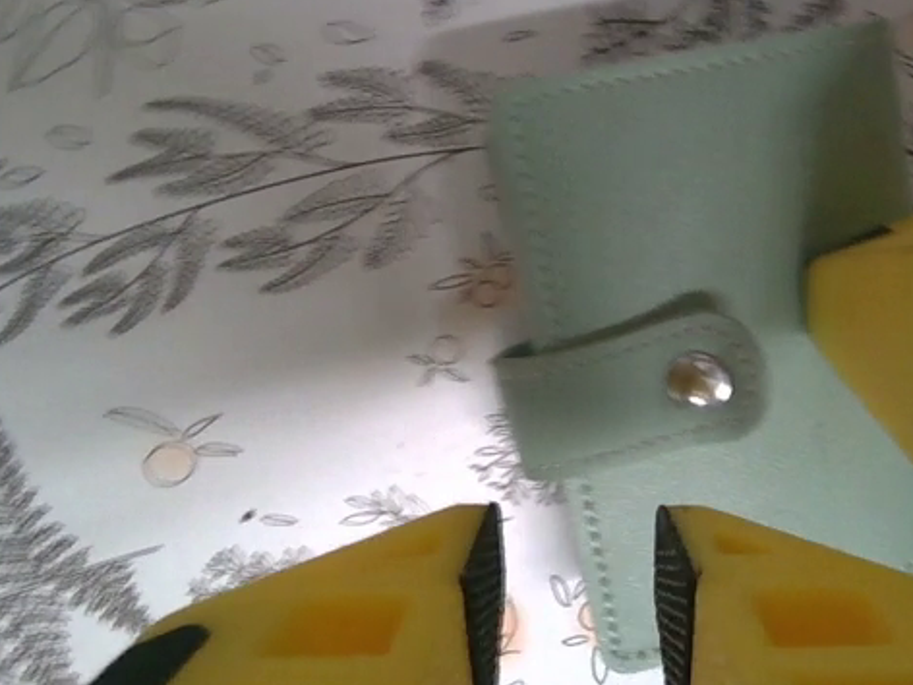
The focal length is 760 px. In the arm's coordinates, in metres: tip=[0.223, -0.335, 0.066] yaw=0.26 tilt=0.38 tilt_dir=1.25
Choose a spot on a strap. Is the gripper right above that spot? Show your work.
Strap: pixel (639, 389)
Going straight down, the gripper lands at: (535, 443)
Error right in the image ≈ 0.017 m
Error up in the image ≈ 0.009 m
Image right, in the arm's axes = (cos(yaw), sin(yaw)) = (cos(0.26), sin(0.26)) = (0.966, 0.257)
Image up, in the arm's axes = (-sin(yaw), cos(yaw)) = (-0.257, 0.966)
Move = error right × image right + error up × image up = 0.017 × (0.966, 0.257) + 0.009 × (-0.257, 0.966) = (0.014, 0.013) m
Target = tip + move = (0.223, -0.335) + (0.014, 0.013) = (0.237, -0.322) m
Distance to move = √(0.014² + 0.013²) = 0.019 m
Lined up (within 0.02 m)? 0.019 < 0.02, so yes
